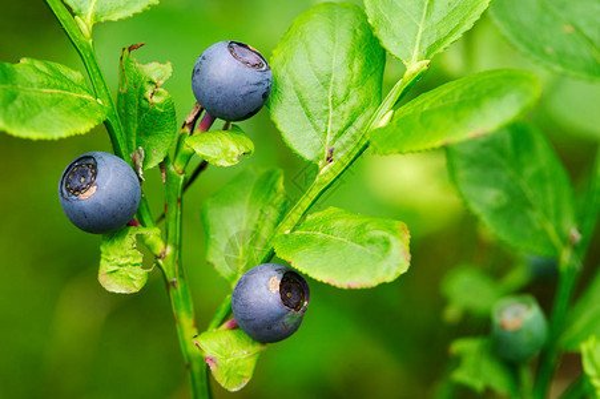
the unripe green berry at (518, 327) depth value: 5.2 in
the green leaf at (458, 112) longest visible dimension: 0.6 in
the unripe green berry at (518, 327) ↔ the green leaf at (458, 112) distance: 2.1 in
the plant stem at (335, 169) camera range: 4.0 in
